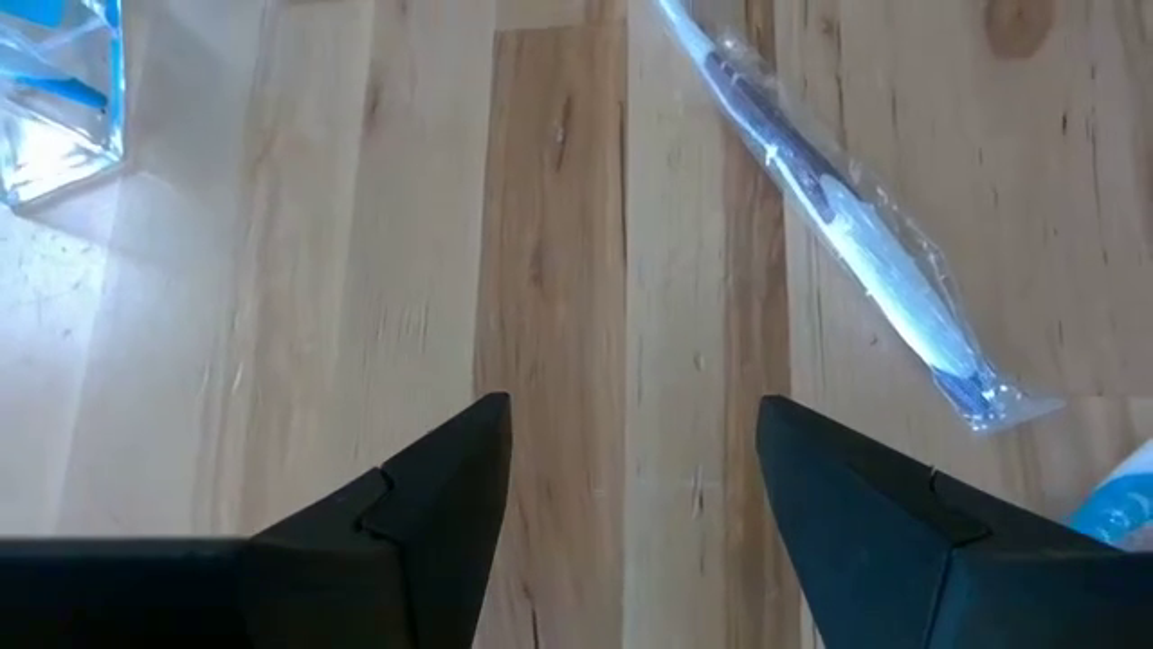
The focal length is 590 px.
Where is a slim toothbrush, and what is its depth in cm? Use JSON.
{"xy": [847, 219], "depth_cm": 14.9}
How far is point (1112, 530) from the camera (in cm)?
13.1
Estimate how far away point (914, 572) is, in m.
0.064
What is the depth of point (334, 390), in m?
0.175
